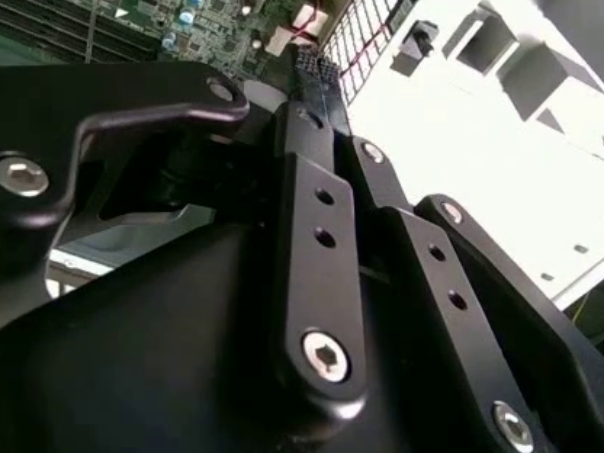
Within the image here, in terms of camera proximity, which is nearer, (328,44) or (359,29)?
(359,29)

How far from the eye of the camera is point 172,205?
112 millimetres

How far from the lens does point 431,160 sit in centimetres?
43.2

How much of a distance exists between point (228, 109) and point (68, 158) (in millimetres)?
41

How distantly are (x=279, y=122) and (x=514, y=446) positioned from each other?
0.075 metres

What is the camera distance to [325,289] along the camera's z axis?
3.21 inches

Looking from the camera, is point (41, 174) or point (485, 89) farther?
point (485, 89)

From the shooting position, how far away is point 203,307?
7.7 cm

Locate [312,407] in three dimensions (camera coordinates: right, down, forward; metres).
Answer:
(0.001, 0.020, 0.066)

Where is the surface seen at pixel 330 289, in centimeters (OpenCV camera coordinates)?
(0.4, 0.9, 8.2)

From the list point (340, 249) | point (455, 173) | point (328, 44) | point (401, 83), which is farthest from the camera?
point (455, 173)

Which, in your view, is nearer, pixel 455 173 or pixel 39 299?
pixel 39 299

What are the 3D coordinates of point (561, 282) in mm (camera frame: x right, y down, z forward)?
(230, 49, 534)

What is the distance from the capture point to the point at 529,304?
0.115 meters

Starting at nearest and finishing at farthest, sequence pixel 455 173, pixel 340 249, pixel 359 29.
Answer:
pixel 340 249 < pixel 359 29 < pixel 455 173

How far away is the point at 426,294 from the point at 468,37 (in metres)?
0.264

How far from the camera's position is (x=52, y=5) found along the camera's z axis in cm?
31.8

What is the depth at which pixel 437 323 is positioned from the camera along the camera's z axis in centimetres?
9.0

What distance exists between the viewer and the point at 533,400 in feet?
0.355

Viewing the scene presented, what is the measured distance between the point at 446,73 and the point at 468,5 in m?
0.210

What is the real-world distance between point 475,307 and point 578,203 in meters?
0.417

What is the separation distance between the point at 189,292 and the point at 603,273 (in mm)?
530

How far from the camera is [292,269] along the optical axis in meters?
0.081
